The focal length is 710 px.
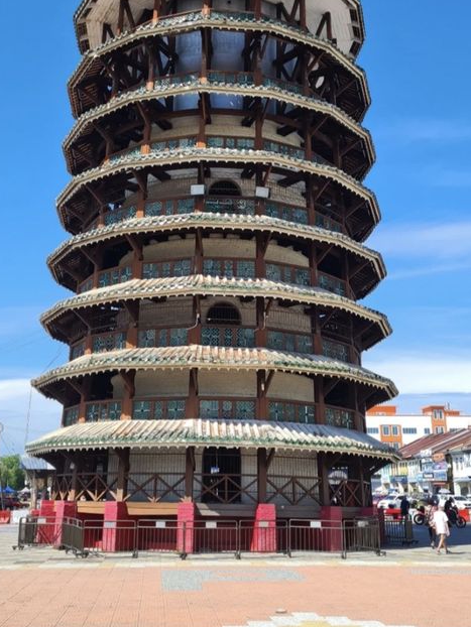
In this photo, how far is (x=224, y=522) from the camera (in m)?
25.0

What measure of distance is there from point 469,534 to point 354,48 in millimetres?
26714

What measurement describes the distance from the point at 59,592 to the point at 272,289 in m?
13.0

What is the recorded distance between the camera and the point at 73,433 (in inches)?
1042

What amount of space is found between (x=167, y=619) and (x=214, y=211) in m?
18.6

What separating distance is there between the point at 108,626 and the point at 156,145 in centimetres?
2223

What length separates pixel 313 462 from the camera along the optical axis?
27516 millimetres

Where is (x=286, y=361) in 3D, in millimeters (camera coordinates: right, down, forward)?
(1810, 1674, 25134)

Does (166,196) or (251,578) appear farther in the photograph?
(166,196)

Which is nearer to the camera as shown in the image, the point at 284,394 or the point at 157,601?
the point at 157,601

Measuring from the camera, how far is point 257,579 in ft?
60.3

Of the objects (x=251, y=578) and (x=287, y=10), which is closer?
(x=251, y=578)

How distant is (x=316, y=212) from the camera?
30.1m

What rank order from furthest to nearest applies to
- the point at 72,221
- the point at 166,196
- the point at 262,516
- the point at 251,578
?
the point at 72,221, the point at 166,196, the point at 262,516, the point at 251,578

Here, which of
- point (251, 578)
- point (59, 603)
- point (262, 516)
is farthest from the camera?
point (262, 516)

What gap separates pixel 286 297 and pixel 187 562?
958 centimetres

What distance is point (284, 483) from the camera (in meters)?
26.7

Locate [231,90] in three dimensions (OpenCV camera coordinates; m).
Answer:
(-0.16, -8.97, 28.10)

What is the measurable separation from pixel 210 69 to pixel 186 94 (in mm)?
3087

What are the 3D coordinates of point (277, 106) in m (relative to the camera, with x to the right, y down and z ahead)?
(1.92, -9.39, 31.72)

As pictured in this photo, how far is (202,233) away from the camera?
1076 inches

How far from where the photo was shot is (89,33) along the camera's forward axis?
35381 mm

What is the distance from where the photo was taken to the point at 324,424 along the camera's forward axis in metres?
26.8
